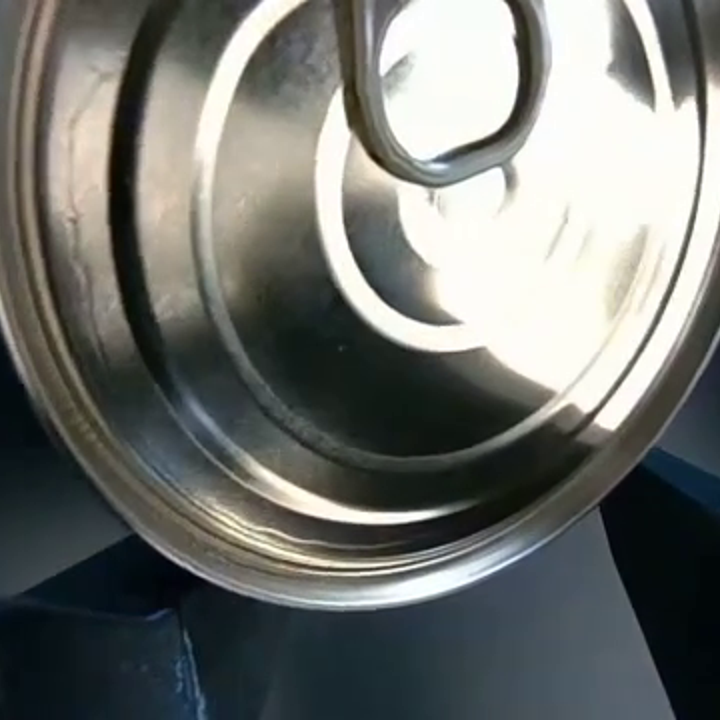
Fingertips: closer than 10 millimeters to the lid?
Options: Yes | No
No
